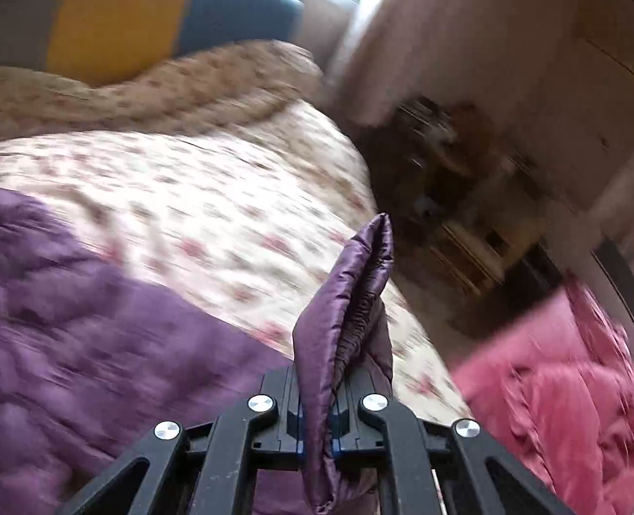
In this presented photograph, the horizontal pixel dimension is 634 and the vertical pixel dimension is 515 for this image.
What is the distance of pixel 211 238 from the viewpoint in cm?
33.3

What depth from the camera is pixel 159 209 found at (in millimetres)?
322

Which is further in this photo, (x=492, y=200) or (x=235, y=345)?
(x=492, y=200)

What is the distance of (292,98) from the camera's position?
2.690 feet

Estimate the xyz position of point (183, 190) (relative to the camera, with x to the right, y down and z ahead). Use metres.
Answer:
(-0.200, -0.103, 0.412)

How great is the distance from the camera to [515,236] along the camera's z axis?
1386mm

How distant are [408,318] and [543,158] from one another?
2367mm

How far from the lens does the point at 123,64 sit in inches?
21.82

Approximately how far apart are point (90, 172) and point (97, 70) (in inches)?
17.30

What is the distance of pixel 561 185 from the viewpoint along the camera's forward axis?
1757 millimetres

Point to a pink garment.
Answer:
(566, 394)

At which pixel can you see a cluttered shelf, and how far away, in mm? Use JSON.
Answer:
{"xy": [459, 199], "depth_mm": 1458}

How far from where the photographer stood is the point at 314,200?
52.1cm

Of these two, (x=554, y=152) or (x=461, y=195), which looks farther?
(x=554, y=152)

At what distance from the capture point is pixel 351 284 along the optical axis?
0.346 feet

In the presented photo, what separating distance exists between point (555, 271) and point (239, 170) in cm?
243.1

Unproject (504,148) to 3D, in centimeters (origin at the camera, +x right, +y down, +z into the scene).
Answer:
(110.0, -65.2, 143.0)

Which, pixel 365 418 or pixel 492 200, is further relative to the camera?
pixel 492 200

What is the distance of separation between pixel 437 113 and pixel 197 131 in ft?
4.594
